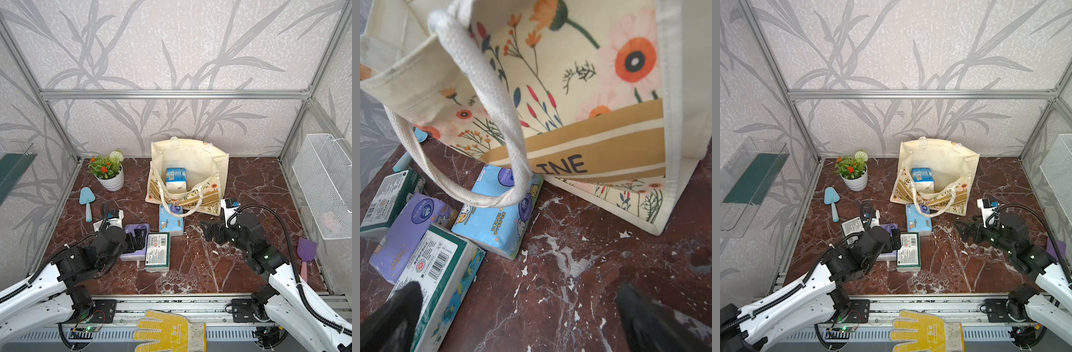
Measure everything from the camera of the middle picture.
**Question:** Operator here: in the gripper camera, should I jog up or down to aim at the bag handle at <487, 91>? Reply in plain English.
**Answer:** Going by the hand-eye camera, the hand must shift toward the bag handle at <487, 91> up.

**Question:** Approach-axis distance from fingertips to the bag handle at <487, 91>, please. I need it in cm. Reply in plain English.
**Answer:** Only counting the approach direction, the bag handle at <487, 91> is forward of the fingertip plane by 5.2cm.

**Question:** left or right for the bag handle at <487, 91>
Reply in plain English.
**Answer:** Aligning the TCP with the bag handle at <487, 91> requires a shift to the left.

